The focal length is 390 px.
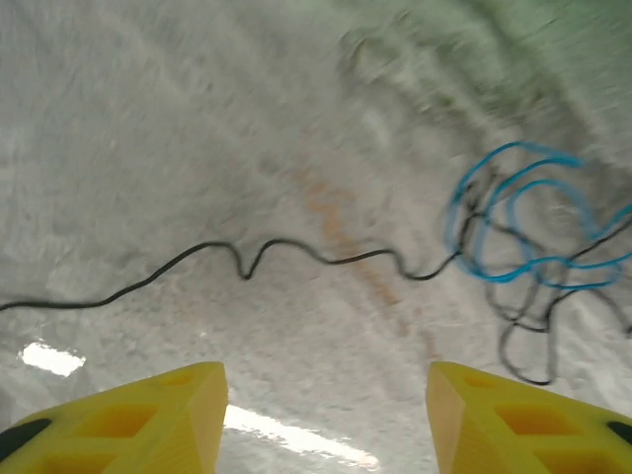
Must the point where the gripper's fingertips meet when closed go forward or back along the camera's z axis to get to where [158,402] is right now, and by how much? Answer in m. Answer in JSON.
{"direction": "back", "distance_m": 0.022}

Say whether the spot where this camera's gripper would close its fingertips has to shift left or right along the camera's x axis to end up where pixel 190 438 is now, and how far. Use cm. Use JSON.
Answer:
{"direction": "left", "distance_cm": 2.6}

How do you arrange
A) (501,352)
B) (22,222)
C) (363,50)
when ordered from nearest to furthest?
(22,222), (363,50), (501,352)

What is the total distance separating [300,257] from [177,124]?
6.8 cm

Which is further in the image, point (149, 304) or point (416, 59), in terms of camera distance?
point (416, 59)

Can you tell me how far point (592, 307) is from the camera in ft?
0.665

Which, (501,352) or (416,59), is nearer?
(416,59)

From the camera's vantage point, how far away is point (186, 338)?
14.6 cm

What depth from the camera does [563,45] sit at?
0.608ft

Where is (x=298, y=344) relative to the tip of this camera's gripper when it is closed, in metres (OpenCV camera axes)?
(-0.010, 0.009, 0.065)

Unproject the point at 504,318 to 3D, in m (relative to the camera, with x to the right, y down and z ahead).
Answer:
(0.089, 0.039, 0.187)

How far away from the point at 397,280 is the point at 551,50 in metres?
0.134

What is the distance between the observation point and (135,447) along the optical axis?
2.25 inches

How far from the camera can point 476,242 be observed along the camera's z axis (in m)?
0.179

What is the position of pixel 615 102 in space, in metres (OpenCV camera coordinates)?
(0.152, -0.070, 0.197)

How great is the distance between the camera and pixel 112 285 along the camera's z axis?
137mm

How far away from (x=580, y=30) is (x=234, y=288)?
8.05 inches

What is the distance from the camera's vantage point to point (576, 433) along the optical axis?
2.38 inches

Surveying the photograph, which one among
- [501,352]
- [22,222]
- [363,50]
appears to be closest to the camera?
[22,222]

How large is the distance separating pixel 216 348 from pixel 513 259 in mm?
142

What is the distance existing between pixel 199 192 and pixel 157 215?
0.68 inches

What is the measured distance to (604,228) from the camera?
7.92 inches

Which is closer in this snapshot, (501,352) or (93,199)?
(93,199)

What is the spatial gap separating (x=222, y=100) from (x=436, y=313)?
0.128 m

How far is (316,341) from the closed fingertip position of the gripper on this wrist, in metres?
0.068

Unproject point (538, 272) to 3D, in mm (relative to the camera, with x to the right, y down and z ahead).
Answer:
(108, 17, 191)

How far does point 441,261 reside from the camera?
0.573 ft
